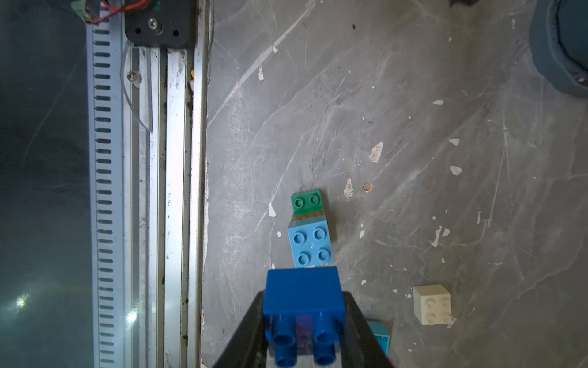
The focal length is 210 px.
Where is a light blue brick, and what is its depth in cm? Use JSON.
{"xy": [310, 245], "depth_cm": 17.1}
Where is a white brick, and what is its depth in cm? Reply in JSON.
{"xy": [431, 304], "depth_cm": 22.4}
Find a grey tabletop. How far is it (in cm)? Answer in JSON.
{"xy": [413, 95], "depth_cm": 22.5}
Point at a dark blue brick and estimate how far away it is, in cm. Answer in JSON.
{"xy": [302, 293], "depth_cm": 8.0}
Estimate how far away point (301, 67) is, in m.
0.23
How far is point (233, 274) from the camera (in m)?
0.25
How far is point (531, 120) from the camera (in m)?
0.22
